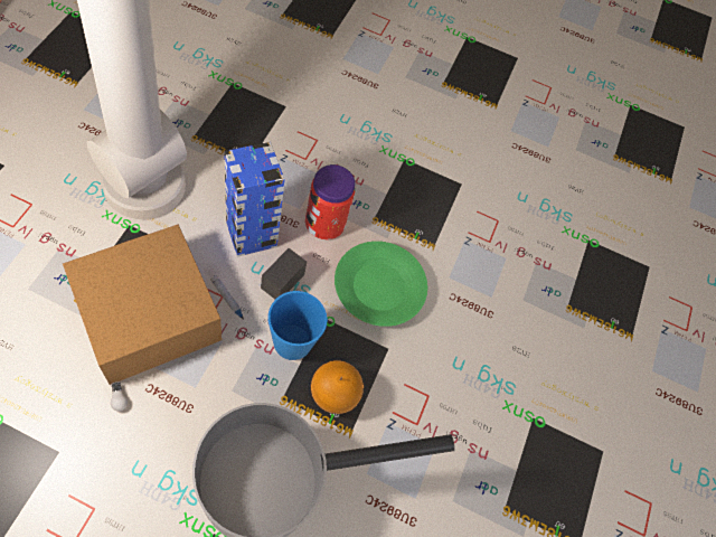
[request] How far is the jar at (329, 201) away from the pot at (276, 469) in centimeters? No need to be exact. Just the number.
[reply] 40
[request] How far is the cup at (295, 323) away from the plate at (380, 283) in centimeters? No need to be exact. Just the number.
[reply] 16
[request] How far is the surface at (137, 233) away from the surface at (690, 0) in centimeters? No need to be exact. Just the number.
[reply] 132
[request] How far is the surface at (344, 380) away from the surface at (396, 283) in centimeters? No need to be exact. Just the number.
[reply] 22
